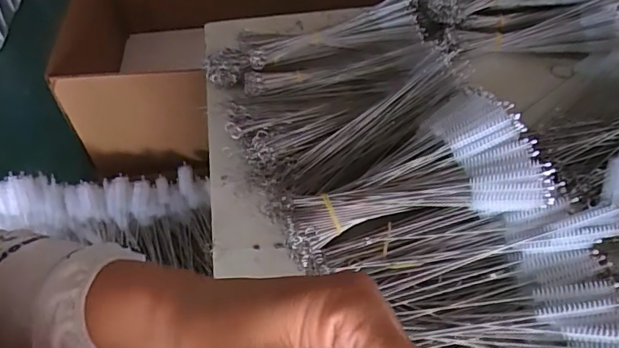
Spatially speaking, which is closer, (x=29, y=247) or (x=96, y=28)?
(x=29, y=247)

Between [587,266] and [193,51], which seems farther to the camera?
[193,51]

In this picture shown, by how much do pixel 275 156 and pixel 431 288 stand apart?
0.583ft

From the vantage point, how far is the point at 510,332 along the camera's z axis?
340 mm

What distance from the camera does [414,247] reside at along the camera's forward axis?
1.272 ft

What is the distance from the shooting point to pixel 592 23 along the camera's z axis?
55.0 centimetres

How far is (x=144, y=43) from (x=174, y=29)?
7.7 cm

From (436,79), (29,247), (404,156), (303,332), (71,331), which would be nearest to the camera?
(303,332)

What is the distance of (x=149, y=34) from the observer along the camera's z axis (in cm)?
113.3

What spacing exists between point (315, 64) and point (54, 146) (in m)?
1.57

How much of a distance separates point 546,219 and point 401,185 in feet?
0.37

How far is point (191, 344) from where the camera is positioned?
0.18m

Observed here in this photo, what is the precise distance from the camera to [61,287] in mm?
249

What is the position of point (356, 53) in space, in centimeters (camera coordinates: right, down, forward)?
(5.2, -13.2, 54.8)

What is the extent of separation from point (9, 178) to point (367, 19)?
1.813 ft

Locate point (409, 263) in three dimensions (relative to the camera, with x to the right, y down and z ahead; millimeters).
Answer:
(77, 69, 383)

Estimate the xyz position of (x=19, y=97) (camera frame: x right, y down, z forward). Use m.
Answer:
(-1.021, -0.270, 1.748)

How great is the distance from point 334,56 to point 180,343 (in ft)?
1.38

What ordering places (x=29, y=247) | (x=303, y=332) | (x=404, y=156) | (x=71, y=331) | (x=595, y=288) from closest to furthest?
(x=303, y=332) → (x=71, y=331) → (x=29, y=247) → (x=595, y=288) → (x=404, y=156)

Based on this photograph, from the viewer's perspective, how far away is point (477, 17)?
574 mm

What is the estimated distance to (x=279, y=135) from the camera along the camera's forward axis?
0.46m

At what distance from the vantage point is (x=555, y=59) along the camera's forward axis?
1.823ft

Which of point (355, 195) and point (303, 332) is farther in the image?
point (355, 195)
